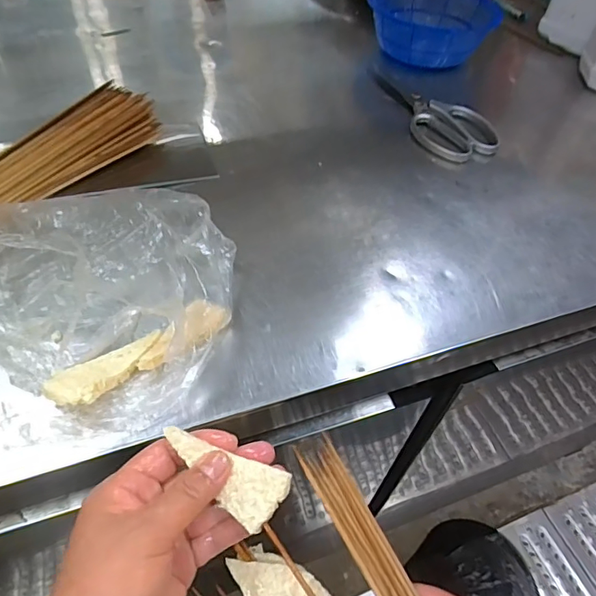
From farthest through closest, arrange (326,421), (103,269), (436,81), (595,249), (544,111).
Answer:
(544,111) → (436,81) → (595,249) → (326,421) → (103,269)

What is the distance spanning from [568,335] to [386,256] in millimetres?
217

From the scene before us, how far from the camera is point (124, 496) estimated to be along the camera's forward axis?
0.254 metres

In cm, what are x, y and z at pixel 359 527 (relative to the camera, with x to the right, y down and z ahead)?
(3.5, 13.2, 27.9)

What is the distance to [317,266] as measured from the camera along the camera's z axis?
431mm

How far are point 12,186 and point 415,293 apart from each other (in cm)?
36.5

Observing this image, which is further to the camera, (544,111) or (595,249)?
(544,111)

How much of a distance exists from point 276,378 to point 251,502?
0.345 ft

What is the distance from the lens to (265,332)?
14.94 inches

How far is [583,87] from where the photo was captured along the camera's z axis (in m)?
0.696

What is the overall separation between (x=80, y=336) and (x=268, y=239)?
180 millimetres

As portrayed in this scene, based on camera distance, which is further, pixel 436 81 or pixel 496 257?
pixel 436 81

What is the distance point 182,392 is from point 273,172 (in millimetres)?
280

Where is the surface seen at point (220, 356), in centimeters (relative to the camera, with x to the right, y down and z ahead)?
(-5.8, 4.4, 36.5)

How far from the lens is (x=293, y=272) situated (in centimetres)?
42.4

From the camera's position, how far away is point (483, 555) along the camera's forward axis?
1.737 feet

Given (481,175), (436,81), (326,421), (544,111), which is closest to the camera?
(326,421)

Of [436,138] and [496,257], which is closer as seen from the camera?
[496,257]

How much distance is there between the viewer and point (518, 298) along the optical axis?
41.7cm

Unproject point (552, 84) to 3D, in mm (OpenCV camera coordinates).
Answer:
(393, -330, 750)

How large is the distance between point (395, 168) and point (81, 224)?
34.4 cm

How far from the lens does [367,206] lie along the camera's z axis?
1.594 feet

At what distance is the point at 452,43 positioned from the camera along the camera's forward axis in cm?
67.0
